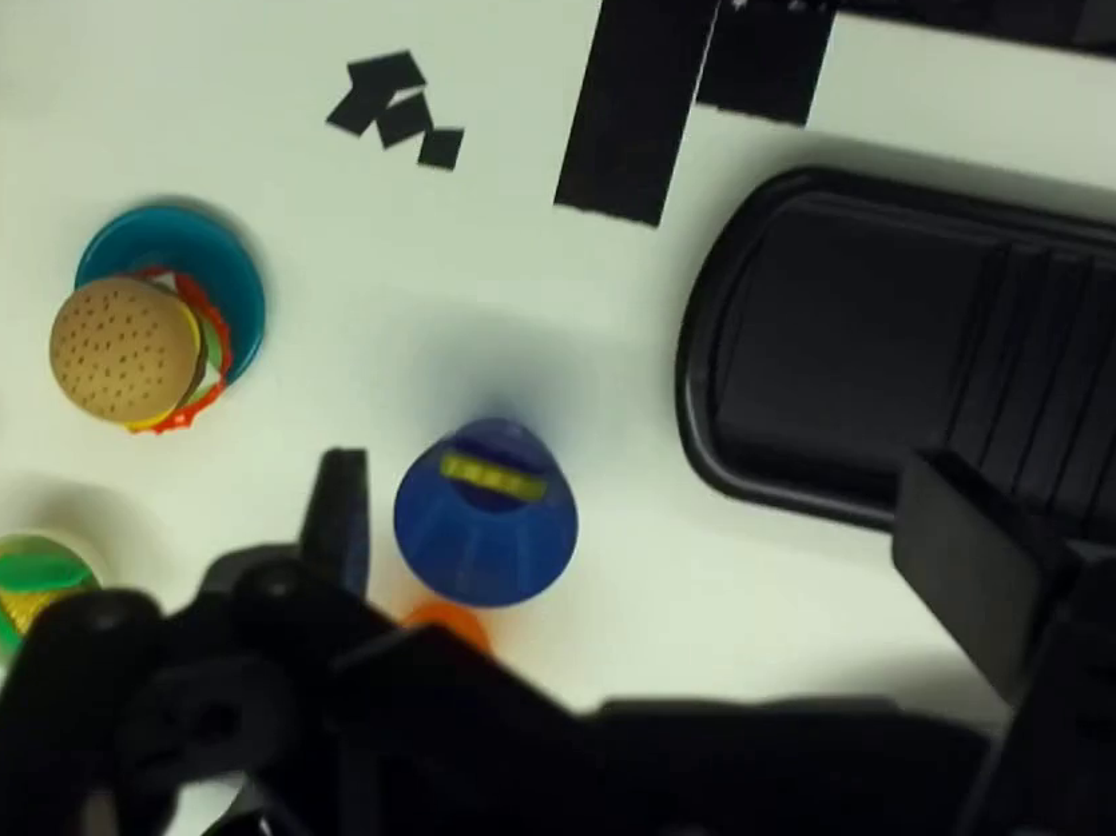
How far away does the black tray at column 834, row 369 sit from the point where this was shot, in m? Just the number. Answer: 0.455
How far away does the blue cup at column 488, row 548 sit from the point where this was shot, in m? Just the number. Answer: 0.431
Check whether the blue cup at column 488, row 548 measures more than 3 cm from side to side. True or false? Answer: True.
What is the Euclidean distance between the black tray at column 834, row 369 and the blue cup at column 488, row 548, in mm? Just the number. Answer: 181
